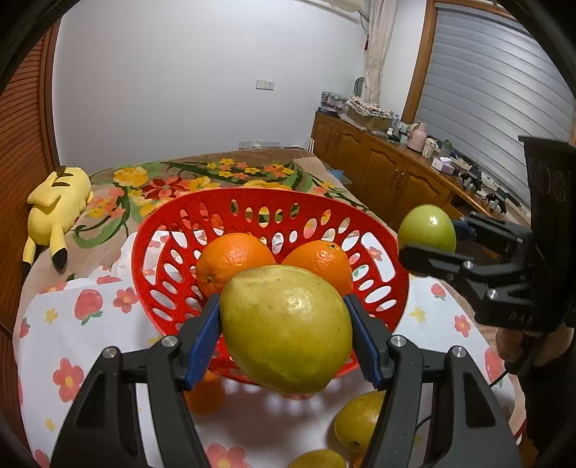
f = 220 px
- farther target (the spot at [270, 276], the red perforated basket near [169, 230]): the red perforated basket near [169, 230]
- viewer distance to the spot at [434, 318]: 0.265 metres
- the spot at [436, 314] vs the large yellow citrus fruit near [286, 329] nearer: the large yellow citrus fruit near [286, 329]
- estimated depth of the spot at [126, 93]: 1.102 metres
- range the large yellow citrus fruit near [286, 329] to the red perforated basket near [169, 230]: 0.171 metres
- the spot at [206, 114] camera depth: 1.583 metres
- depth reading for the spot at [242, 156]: 1.222 metres
